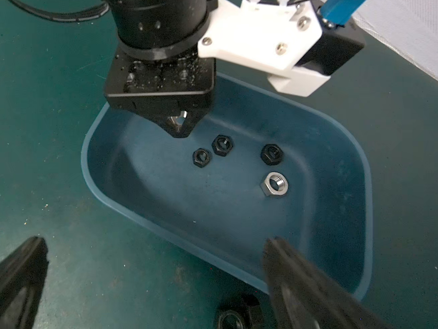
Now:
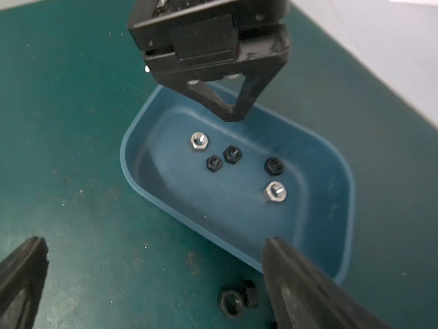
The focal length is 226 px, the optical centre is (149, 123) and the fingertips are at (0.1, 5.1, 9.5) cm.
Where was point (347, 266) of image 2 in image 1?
[371, 271]
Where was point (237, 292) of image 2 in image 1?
[236, 312]
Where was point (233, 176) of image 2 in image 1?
[225, 170]
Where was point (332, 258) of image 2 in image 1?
[349, 260]
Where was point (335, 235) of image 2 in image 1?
[351, 231]
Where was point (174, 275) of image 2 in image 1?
[160, 297]
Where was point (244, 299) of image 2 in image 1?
[245, 319]
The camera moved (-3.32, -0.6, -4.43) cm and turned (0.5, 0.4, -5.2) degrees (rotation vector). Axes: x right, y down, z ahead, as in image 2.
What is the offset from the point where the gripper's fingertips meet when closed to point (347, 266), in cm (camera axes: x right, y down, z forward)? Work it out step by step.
In image 1: (371, 271)
Lens distortion: small, but non-square pixels can throw off triangulation
Depth: about 21.2 cm
Right of the camera: about 18.6 cm
Down from the camera: about 12.6 cm
Offset = (right, down, depth) - fingertips = (18.6, 12.6, 21.2) - (0.1, 5.1, 9.5) = (18.5, 7.5, 11.7) cm
Would closing now pinch that exact spot? no
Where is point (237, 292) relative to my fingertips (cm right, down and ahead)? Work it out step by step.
In image 1: (236, 312)
Lens distortion: small
Corrected for the turn = (236, 312) rotated by (-0.5, -0.4, 5.2) degrees = (217, 322)
Shift in y = 322 - 292 = 30 px
Pixels from centre = 322 - 123 = 199 px
Depth = (focal length * move down - pixels from centre * move ahead) / shift = (226 * (-0.6) - 199 * (-4.43)) / 30 = (-135.6 - (-881.57)) / 30 = 745.97 / 30 = 24.9 cm
Right of the camera: about 9.6 cm
Down from the camera: about 17.4 cm
Offset = (right, down, depth) - fingertips = (9.6, 17.4, 24.9) - (0.1, 5.1, 9.5) = (9.5, 12.3, 15.4) cm
Would closing now pinch that exact spot? no
